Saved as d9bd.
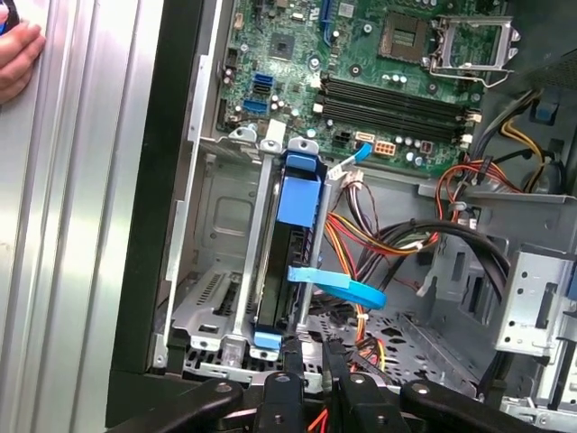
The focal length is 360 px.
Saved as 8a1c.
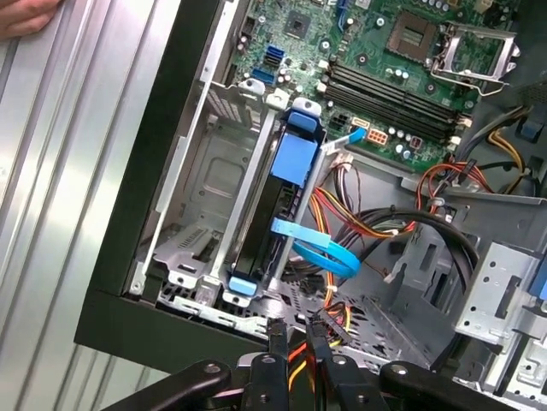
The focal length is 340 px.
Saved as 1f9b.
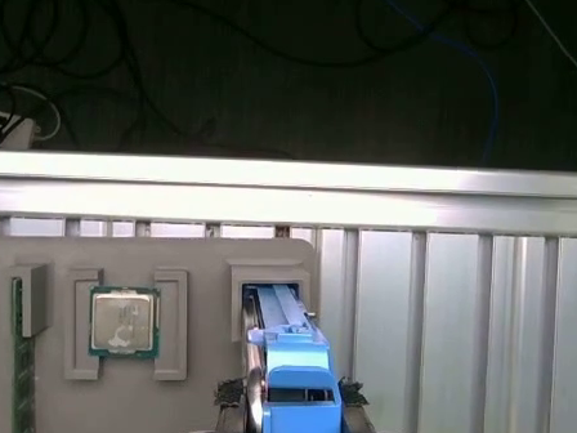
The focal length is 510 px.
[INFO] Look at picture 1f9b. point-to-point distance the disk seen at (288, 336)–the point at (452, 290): 17.6 cm
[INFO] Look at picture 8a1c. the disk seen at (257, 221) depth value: 21.2 cm
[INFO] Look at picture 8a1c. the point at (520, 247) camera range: 22.7 cm
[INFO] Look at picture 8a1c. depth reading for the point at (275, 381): 9.9 cm
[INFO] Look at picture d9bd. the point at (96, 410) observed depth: 21.1 cm
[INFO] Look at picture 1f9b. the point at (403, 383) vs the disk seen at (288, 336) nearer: the disk seen at (288, 336)
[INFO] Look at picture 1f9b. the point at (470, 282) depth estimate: 30.7 cm
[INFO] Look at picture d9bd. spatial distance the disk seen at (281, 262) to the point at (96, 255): 24.5 cm
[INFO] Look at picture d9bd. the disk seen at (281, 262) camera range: 21.4 cm
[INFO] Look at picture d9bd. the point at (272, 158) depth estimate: 20.6 cm
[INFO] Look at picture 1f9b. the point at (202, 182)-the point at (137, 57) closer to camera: the point at (202, 182)
